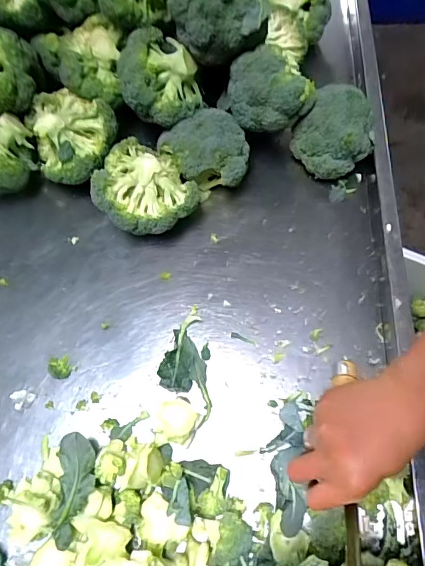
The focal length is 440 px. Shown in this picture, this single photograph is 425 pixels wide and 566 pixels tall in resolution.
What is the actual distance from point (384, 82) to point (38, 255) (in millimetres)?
1546

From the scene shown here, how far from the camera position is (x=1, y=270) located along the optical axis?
593mm

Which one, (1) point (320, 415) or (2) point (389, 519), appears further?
(2) point (389, 519)

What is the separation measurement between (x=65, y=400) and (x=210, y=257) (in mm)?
255

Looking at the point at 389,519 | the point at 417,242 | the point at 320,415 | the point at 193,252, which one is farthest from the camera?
the point at 417,242

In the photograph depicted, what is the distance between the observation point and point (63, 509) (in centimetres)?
42.5

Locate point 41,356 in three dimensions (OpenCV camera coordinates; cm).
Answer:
(-21.2, 9.1, 54.0)

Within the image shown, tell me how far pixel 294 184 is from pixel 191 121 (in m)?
0.174

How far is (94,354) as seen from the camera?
54.1 cm

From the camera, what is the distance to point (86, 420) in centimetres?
51.0

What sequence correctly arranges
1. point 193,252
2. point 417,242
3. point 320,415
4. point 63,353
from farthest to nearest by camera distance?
point 417,242 > point 193,252 > point 63,353 > point 320,415

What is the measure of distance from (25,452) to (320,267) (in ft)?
1.386

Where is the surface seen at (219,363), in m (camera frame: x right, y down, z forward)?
(0.009, 0.098, 0.528)

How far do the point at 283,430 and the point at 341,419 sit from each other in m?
0.148

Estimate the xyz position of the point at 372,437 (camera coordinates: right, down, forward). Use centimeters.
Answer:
(12.5, 12.0, 34.0)

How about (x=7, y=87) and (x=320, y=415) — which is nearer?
(x=320, y=415)

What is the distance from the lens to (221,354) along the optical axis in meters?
0.532

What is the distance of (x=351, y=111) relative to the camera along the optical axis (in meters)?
0.554

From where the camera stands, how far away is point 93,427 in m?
0.507

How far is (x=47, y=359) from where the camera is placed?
537 millimetres

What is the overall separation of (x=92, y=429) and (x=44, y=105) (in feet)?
1.430

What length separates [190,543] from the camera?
44.6cm

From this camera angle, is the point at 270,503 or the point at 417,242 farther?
the point at 417,242
